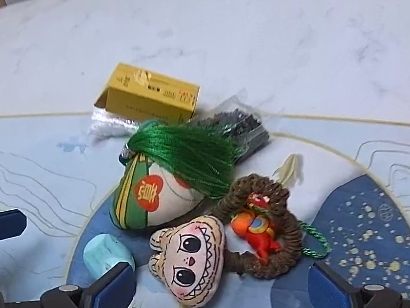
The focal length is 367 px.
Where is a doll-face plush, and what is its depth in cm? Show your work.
Pixel: (189, 259)
Opposite edges: (187, 222), (187, 306)
Span in the image = 306 − 222 = 84 px
Physical span ≈ 4.9 cm
Depth = focal length × physical span / span in the image = 367 × 4.9 / 84 = 21.4 cm
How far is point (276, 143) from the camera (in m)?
0.28
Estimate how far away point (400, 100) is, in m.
0.29
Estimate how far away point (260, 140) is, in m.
0.27
